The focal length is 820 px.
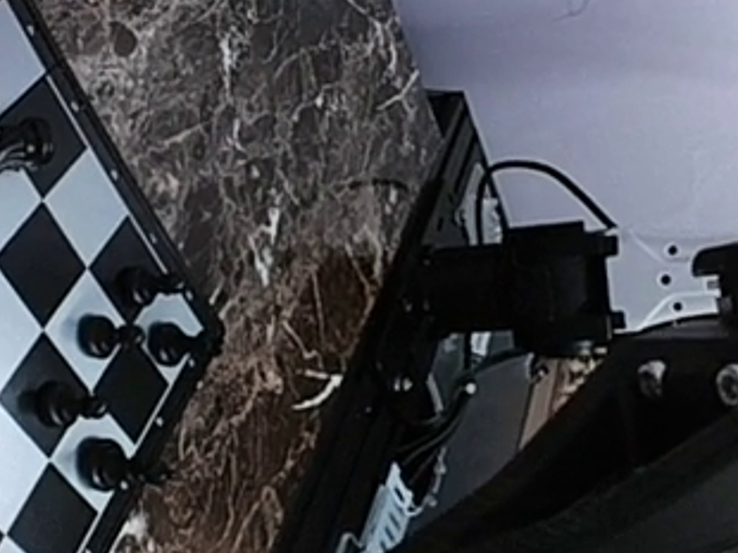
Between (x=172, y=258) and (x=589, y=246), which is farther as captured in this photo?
(x=589, y=246)

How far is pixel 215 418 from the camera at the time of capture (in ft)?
1.229

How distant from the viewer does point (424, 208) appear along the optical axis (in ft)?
2.019

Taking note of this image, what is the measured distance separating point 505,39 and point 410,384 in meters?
0.320

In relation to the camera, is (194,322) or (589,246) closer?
(194,322)

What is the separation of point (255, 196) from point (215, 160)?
0.038 metres

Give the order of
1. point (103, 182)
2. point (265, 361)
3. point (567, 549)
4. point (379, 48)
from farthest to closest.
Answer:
1. point (379, 48)
2. point (265, 361)
3. point (103, 182)
4. point (567, 549)

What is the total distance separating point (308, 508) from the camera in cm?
44.0

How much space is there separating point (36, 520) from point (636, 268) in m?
0.385

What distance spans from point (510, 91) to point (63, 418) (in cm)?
55.2

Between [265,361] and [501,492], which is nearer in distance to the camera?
[501,492]

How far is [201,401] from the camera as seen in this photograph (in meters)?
0.366

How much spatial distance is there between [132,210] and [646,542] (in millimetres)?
257

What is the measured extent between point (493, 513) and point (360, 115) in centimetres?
44.2

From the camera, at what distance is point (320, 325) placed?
0.468 metres

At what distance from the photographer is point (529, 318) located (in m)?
0.519

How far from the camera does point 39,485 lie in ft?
0.838

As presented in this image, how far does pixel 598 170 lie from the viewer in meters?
0.748

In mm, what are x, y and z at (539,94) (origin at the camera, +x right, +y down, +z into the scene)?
(152, -162, 709)

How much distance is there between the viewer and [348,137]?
1.692 feet

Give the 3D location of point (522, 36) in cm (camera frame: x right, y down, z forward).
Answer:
(13.1, -20.4, 67.2)

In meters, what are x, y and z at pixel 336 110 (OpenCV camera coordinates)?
(-0.020, -0.103, 0.506)

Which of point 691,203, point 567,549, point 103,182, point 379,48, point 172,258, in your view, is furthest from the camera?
point 691,203
